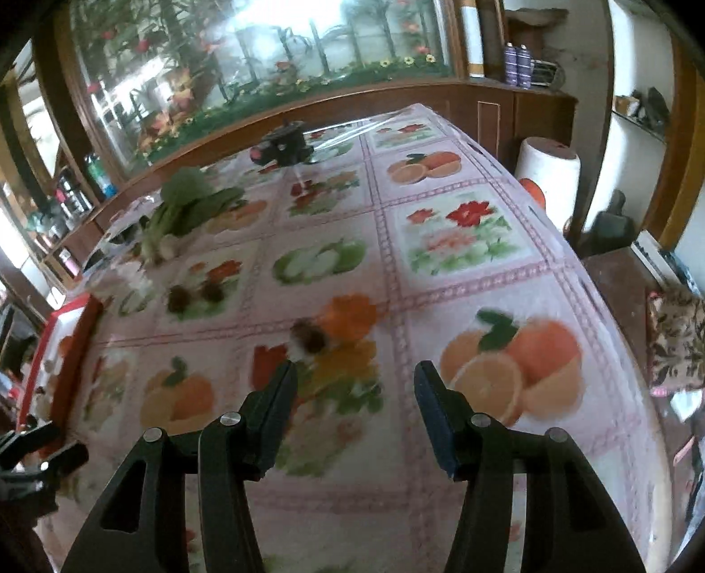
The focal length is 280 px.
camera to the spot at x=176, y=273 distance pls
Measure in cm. 27.6 cm
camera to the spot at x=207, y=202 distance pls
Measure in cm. 36.3 cm
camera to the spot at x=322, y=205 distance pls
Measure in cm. 29.5 cm
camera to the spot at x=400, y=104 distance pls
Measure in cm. 97.9 cm
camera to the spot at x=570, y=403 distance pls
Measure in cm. 10.4 cm
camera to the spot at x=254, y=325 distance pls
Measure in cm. 20.4 cm
